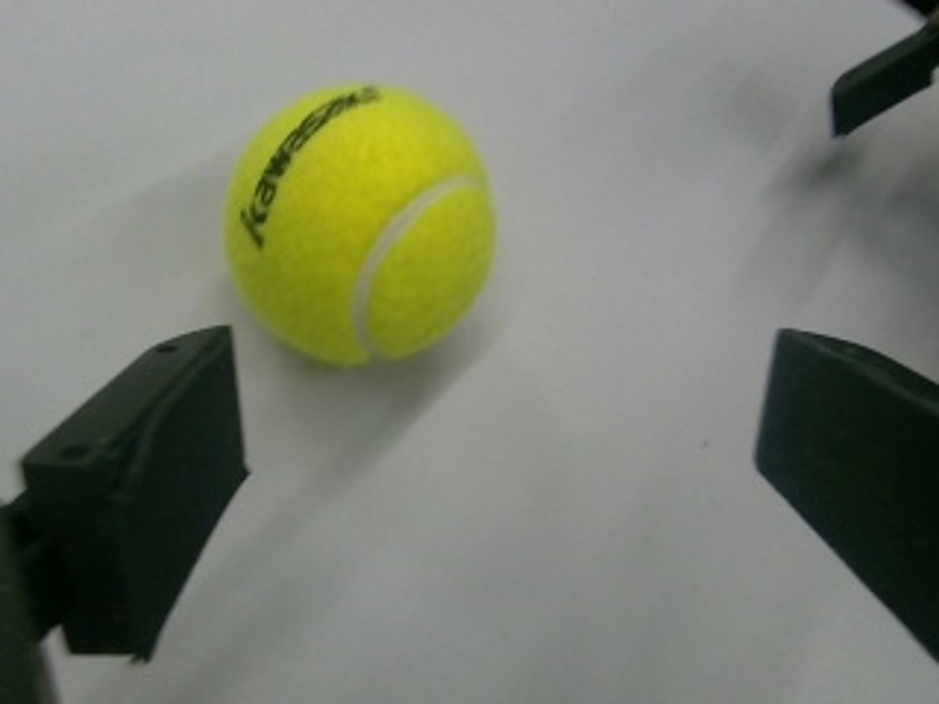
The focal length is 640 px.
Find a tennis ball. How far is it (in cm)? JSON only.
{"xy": [359, 227], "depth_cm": 12.8}
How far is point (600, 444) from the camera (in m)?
0.19
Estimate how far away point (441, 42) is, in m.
0.25
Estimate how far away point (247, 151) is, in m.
0.14
